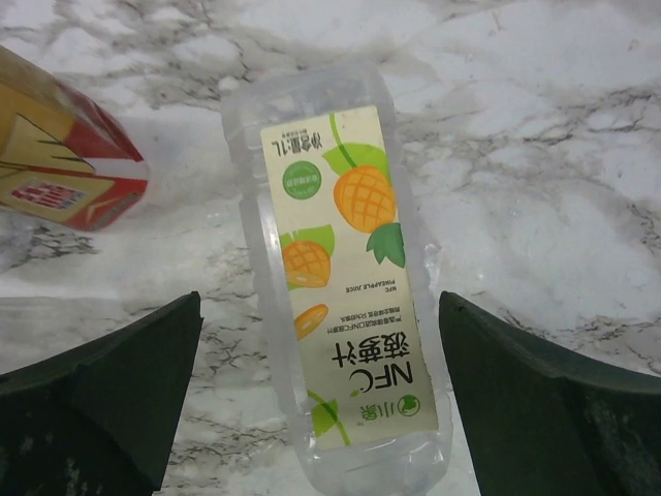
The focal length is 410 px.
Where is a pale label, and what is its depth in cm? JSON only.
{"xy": [368, 384], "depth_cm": 16.3}
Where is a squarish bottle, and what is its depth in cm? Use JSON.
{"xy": [332, 229], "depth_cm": 16.3}
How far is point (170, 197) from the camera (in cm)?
25.9
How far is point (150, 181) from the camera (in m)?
0.26
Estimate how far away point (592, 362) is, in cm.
8.2
